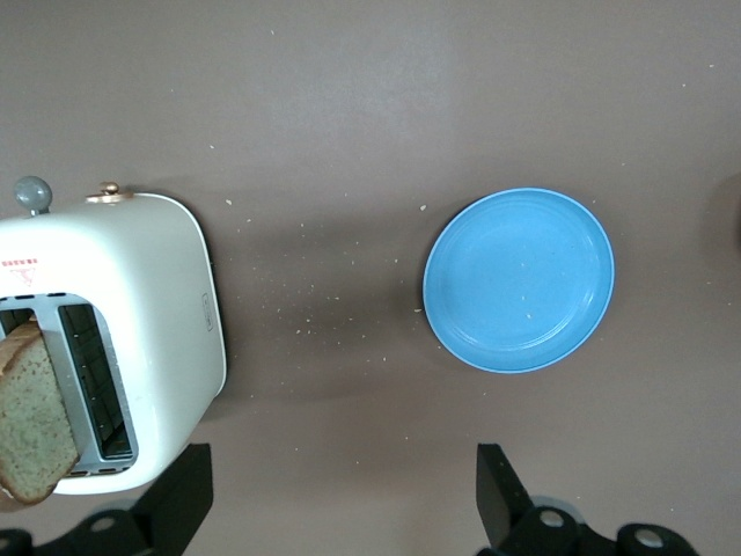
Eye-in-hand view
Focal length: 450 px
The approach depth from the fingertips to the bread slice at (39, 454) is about 13.7 cm.
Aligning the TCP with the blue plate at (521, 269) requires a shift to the right.
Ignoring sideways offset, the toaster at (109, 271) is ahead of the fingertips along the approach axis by 15.3 cm.
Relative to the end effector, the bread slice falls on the left.
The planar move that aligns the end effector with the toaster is 17.5 cm to the left and 5.7 cm up.
